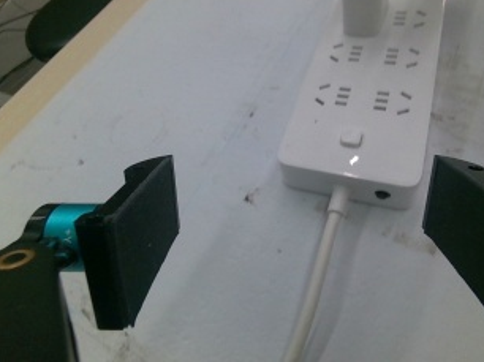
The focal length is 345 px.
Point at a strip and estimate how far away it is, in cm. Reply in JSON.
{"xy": [366, 116], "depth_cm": 22.1}
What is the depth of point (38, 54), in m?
0.87
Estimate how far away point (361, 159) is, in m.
0.20
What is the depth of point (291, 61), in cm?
30.7
